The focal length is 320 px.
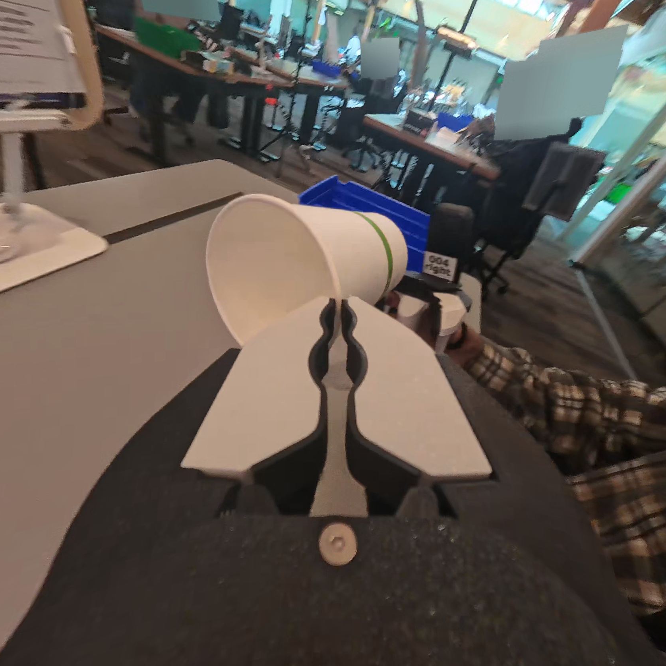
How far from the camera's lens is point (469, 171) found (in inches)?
61.18

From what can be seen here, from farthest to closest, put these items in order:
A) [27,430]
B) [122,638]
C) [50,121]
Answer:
[50,121], [27,430], [122,638]

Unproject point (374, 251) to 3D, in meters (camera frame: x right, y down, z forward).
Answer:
(0.022, -0.043, 0.166)

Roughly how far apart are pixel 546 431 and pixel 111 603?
485 millimetres

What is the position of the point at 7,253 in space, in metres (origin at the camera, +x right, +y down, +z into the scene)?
(-0.392, -0.097, 0.394)

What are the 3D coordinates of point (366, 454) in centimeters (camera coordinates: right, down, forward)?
(0.7, 2.6, 7.0)

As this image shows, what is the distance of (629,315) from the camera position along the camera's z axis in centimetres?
291.1

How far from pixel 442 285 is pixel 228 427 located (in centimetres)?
31.5

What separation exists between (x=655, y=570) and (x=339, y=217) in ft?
1.363

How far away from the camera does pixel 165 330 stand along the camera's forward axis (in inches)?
15.35

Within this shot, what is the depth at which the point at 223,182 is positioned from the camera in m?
0.747

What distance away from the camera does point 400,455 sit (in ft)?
0.220

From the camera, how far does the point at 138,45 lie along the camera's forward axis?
1870 millimetres

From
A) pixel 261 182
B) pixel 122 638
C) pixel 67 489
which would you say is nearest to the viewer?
pixel 122 638

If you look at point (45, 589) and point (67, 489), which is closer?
point (45, 589)

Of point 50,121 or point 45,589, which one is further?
point 50,121

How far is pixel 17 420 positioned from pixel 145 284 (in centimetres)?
21.0

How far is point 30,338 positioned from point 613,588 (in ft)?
1.482

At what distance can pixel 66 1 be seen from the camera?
1.115 ft

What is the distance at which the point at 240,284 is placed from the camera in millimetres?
176

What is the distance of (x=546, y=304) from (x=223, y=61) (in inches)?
117.21

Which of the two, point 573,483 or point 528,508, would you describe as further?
point 573,483

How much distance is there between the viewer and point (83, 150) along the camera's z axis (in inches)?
88.12
